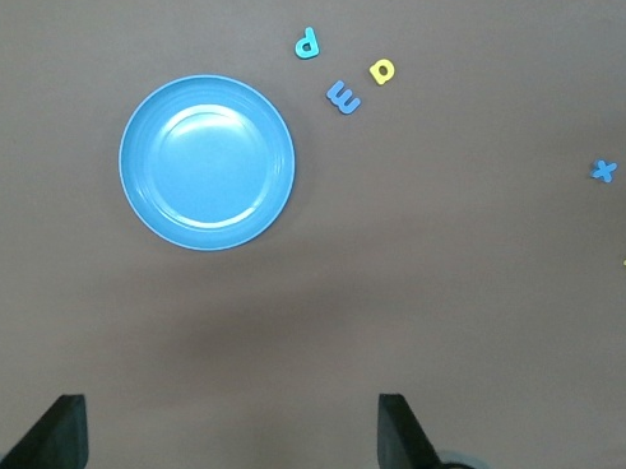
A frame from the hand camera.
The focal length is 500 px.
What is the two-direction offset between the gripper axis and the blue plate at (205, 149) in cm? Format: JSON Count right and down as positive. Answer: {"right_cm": -5.9, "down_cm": -10.5}
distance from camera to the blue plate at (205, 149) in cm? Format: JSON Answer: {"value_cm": 57.3}
